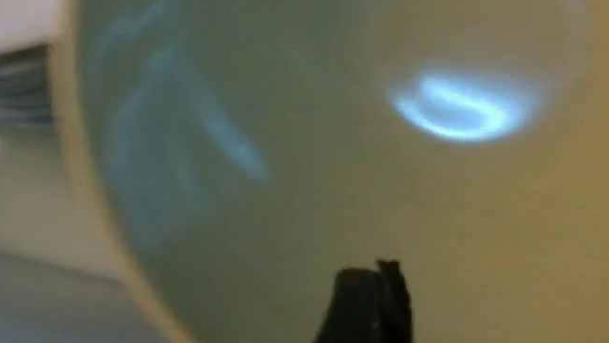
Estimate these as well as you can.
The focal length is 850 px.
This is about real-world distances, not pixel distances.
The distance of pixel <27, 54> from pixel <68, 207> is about 5 in.
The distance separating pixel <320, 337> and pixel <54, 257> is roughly 11 in.
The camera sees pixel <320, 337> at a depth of 4 in.
